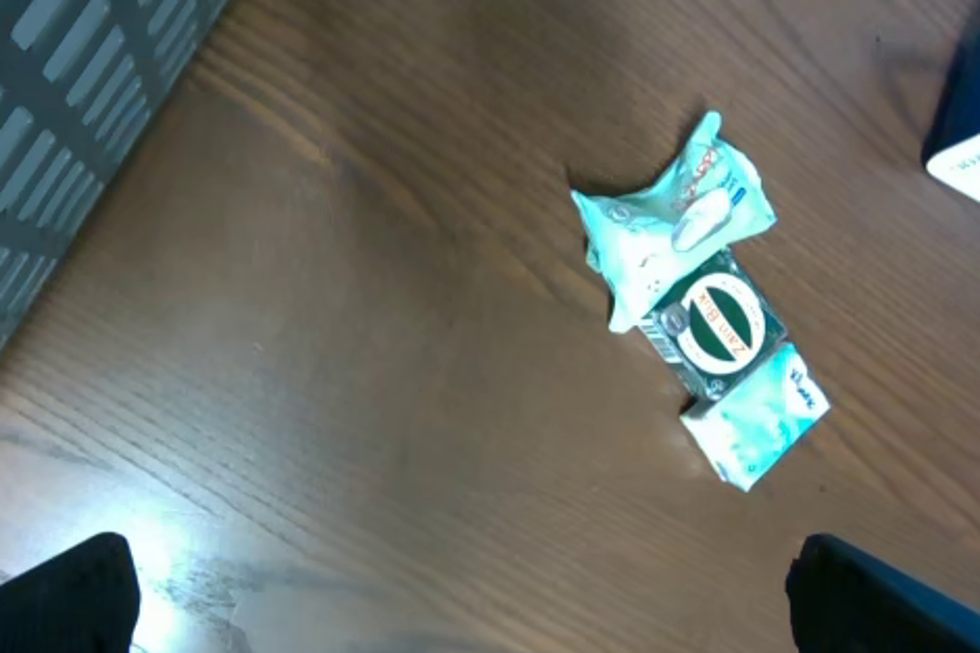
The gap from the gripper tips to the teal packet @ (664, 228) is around 293 mm.
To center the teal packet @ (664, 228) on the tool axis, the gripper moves 107 mm right and 33 mm down.
